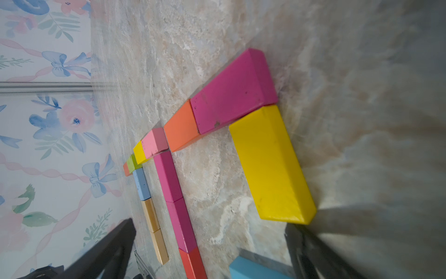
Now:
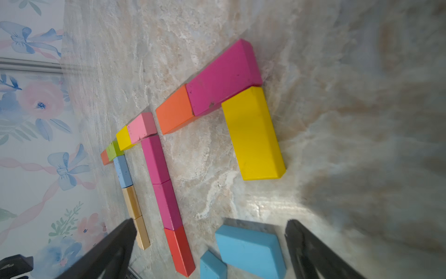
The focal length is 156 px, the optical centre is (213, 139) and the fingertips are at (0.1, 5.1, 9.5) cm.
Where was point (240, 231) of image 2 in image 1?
[258, 269]
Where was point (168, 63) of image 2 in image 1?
[174, 76]
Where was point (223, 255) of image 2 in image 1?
out of view
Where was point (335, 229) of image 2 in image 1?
out of view
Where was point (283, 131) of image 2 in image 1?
[308, 155]
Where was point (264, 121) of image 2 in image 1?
[281, 150]
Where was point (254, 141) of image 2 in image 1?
[270, 172]
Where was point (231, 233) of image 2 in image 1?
[247, 270]
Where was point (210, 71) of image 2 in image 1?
[215, 86]
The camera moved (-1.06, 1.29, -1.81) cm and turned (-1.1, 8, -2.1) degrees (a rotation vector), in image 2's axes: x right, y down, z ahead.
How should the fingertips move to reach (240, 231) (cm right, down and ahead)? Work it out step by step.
Same point in image 1: (258, 269)
Lens distortion: small
Without the rotation = (258, 269) rotated by (1.1, -8, 2.1) degrees = (230, 262)
Shift in y = 262 - 231 = 31 px
Pixels from centre = 262 - 139 = 123 px
Depth = (focal length * move down - pixels from centre * move ahead) / shift = (156 * 1.29 - 123 * (-1.81)) / 31 = (201.24 - (-222.63)) / 31 = 423.87 / 31 = 13.7 cm
Right of the camera ~ 2.4 cm
Down from the camera ~ 7.5 cm
Offset = (right, down, depth) - fingertips = (2.4, 7.5, 13.7) - (0.1, 5.1, 9.5) = (2.3, 2.4, 4.2) cm
Would closing now pinch that exact spot? no
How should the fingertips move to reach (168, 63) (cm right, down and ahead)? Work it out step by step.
Same point in image 1: (174, 76)
Lens distortion: small
Without the rotation = (174, 76) rotated by (1.1, -8, 2.1) degrees = (152, 68)
Shift in x = 152 - 168 = -16 px
Pixels from centre = 152 - 213 = -61 px
Depth = (focal length * move right - pixels from centre * move ahead) / shift = (156 * (-1.06) - (-61) * (-1.81)) / (-16) = (-165.36 - 110.41) / (-16) = -275.77 / (-16) = 17.2 cm
Right of the camera ~ -5.0 cm
Down from the camera ~ -7.8 cm
Offset = (right, down, depth) - fingertips = (-5.0, -7.8, 17.2) - (0.1, 5.1, 9.5) = (-5.1, -12.9, 7.7) cm
Would closing now pinch that exact spot? no
